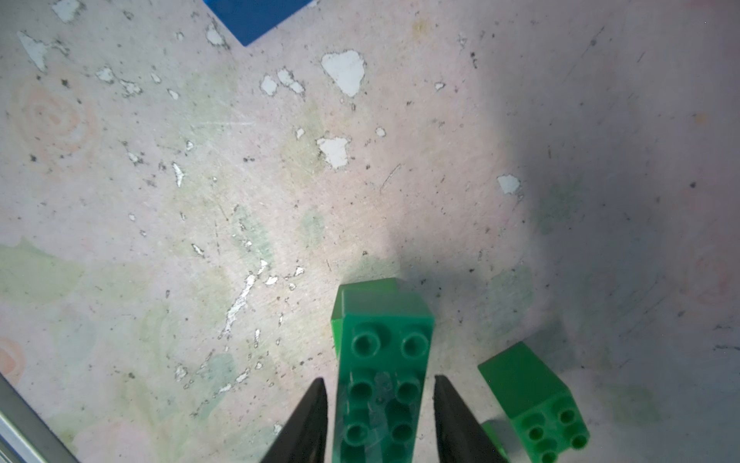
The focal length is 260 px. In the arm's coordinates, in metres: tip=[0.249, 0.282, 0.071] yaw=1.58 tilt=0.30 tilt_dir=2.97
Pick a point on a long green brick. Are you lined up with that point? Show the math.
Long green brick: pixel (383, 333)
Where the gripper would land: (375, 387)
Error right in the image ≈ 0.001 m
Error up in the image ≈ 0.026 m
Image right, in the arm's axes = (cos(yaw), sin(yaw)) = (cos(1.58), sin(1.58)) = (-0.009, 1.000)
Image up, in the arm's axes = (-sin(yaw), cos(yaw)) = (-1.000, -0.009)
Move = error right · image right + error up · image up = 0.001 · (-0.009, 1.000) + 0.026 · (-1.000, -0.009) = (-0.026, 0.001) m
Target = tip + move = (0.249, 0.282) + (-0.026, 0.001) = (0.223, 0.283) m
Distance to move = √((-0.026)² + 0.001²) = 0.026 m
Lined up (within 0.02 m)? 0.026 ≥ 0.02, so no
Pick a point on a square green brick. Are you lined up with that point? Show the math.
Square green brick: pixel (532, 397)
Where the gripper would land: (375, 387)
Error right in the image ≈ 0.080 m
Error up in the image ≈ -0.029 m
Image right, in the arm's axes = (cos(yaw), sin(yaw)) = (cos(1.58), sin(1.58)) = (-0.009, 1.000)
Image up, in the arm's axes = (-sin(yaw), cos(yaw)) = (-1.000, -0.009)
Move = error right · image right + error up · image up = 0.080 · (-0.009, 1.000) + (-0.029) · (-1.000, -0.009) = (0.028, 0.080) m
Target = tip + move = (0.249, 0.282) + (0.028, 0.080) = (0.277, 0.362) m
Distance to move = √(0.028² + 0.080²) = 0.085 m
Lined up (within 0.02 m)? 0.085 ≥ 0.02, so no
